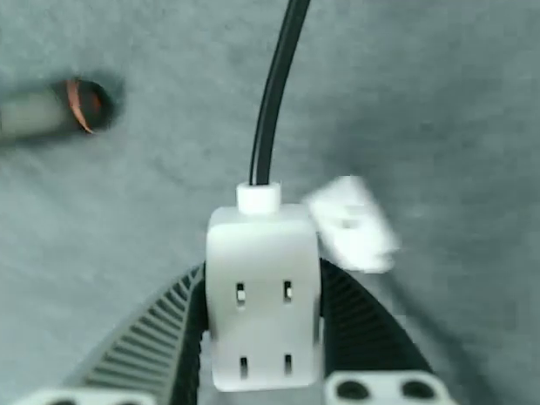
point (438,160) distance to camera ... 9.6 inches.
the white outlet socket located at (262,326) vs point (498,148) nearer ... The white outlet socket located at (262,326).
distance to point (61,315) minus distance to point (172,364) ... 6.6 inches.
